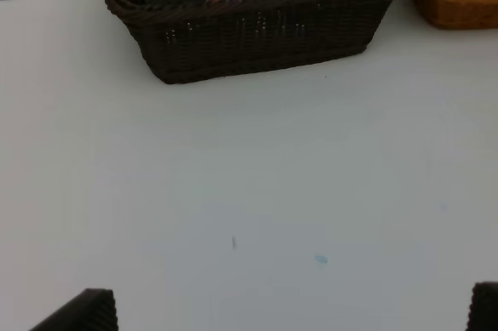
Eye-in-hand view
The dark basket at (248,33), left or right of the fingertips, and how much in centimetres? Left: 3 centimeters
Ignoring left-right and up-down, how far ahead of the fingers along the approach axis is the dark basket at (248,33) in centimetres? About 41 centimeters
